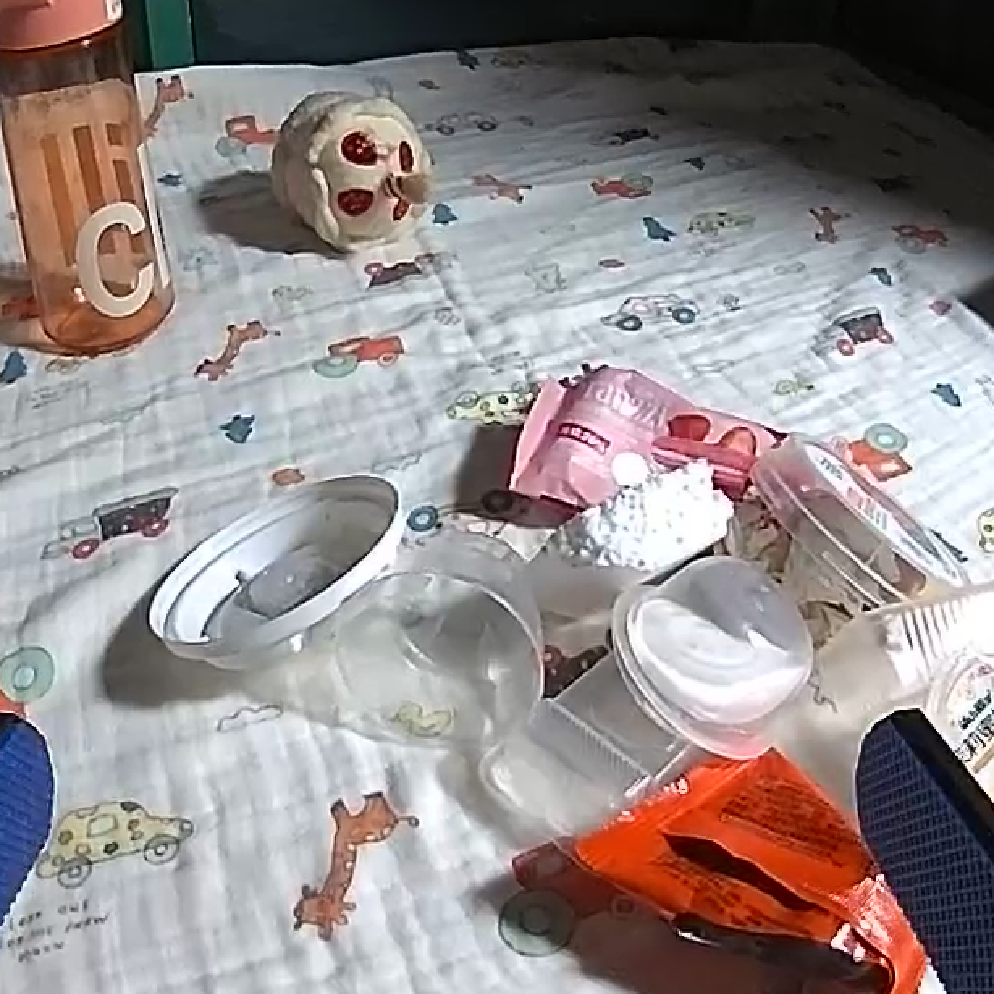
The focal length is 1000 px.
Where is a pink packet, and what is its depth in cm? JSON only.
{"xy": [611, 427], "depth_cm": 39.1}
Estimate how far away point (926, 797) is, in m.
0.09
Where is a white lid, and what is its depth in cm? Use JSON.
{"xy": [280, 572], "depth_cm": 35.7}
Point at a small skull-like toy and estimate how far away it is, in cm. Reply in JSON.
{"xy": [353, 168], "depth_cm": 51.9}
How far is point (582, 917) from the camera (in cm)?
25.7
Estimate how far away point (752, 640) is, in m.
0.29
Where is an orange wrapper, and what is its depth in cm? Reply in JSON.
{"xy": [732, 880], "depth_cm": 23.5}
